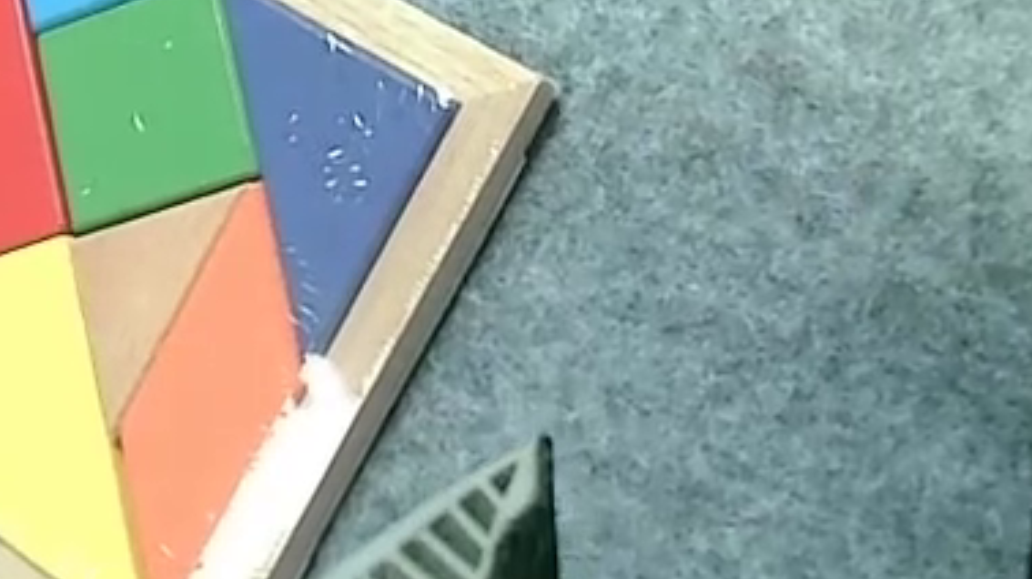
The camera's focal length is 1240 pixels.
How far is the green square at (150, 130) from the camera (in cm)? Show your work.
Real size ≈ 3.7 cm
Opposite edges: (123, 5), (167, 205)
Size in the image = sqrt((167 - 123)^2 + (205 - 5)^2) = 205 px
Depth = focal length * real size / size in the image = 1240 * 3.7 / 205 = 22.4 cm
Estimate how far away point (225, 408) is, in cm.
21.4
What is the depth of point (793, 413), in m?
0.19
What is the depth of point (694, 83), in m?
0.20
